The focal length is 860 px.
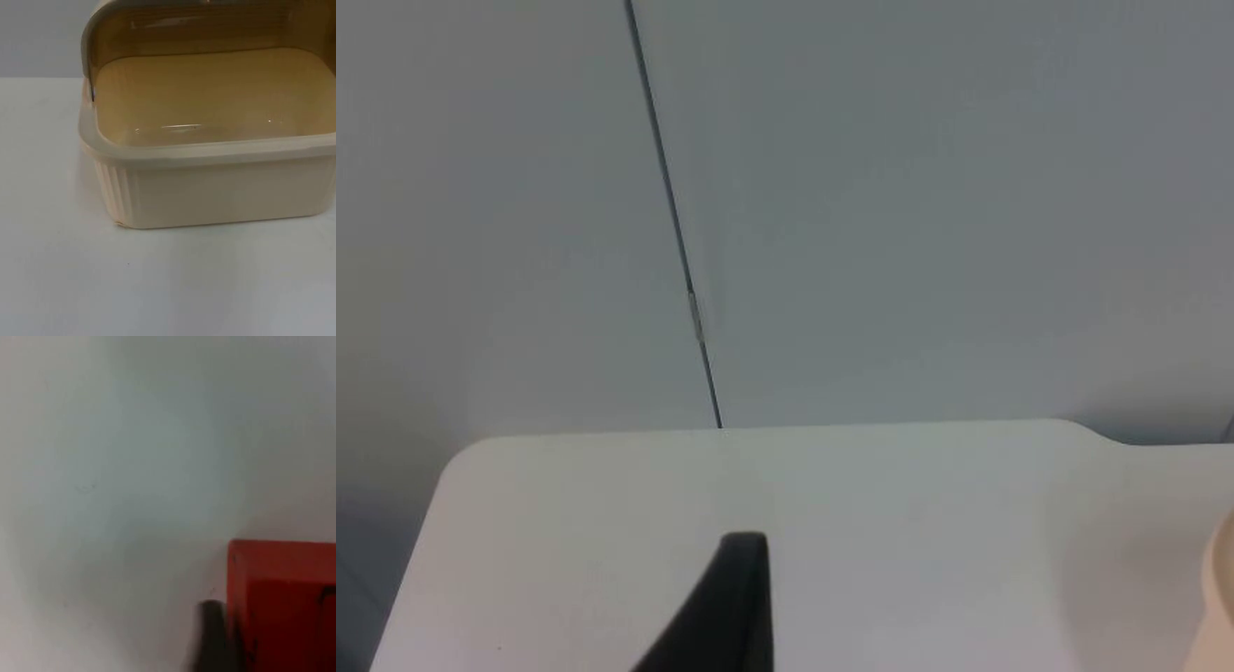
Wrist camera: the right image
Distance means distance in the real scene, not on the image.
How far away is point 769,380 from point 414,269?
250 millimetres

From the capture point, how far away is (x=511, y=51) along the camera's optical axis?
449 mm

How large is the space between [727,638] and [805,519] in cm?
53.0

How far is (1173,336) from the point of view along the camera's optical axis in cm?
59.5

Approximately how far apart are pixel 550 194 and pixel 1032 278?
1.003 ft

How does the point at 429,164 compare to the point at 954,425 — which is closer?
the point at 429,164

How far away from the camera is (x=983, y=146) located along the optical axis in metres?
0.49

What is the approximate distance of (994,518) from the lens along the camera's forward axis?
1.969 feet

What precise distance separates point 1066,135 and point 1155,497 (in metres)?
0.28

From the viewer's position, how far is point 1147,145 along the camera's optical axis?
1.593 ft

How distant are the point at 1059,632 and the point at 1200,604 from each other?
0.09 m

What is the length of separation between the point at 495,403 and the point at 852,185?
0.33 metres

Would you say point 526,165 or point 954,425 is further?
point 954,425

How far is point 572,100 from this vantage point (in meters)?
0.47

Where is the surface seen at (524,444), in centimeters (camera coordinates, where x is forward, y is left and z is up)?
(67.7, 20.8, -7.3)

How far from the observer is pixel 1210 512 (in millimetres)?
596

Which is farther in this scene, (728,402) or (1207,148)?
(728,402)

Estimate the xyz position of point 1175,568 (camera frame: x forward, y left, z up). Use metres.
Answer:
(0.566, -0.251, -0.142)

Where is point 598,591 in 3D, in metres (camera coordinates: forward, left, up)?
(0.576, 0.127, -0.160)

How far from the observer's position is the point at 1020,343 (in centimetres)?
60.3

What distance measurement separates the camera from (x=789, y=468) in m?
0.64
